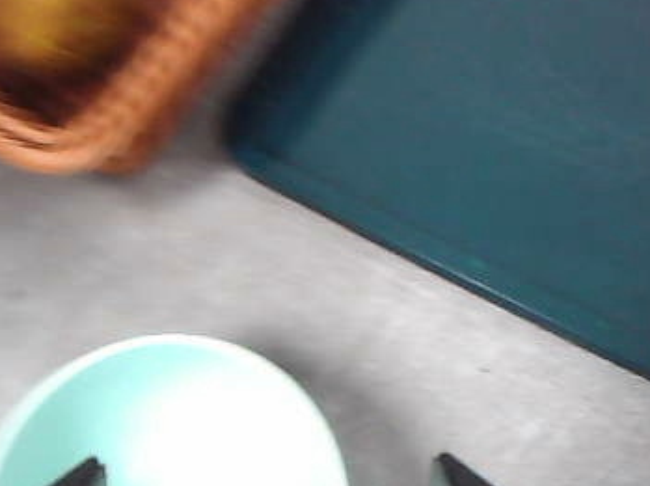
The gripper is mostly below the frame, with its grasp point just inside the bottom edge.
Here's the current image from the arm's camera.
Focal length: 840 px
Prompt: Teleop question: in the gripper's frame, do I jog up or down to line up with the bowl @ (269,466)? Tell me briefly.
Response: The gripper should go down.

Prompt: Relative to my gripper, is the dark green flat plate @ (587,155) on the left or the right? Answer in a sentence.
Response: The dark green flat plate @ (587,155) is positioned to the gripper's right.

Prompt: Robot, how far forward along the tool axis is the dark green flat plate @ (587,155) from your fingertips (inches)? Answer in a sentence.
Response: The gripper's remaining advance to be level with the dark green flat plate @ (587,155) is 8.6 in.

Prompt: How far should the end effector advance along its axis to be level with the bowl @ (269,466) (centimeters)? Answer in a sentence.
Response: In the gripper's forward direction, the gap from the tips to the bowl @ (269,466) measures 15.8 cm.

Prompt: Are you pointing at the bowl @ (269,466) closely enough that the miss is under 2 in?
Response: nope

